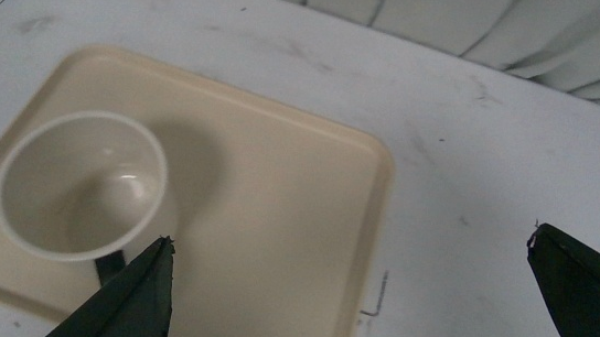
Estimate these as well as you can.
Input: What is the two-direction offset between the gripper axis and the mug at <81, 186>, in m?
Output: left: 0.172 metres and down: 0.124 metres
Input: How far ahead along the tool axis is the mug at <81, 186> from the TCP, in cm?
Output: about 19.1 centimetres
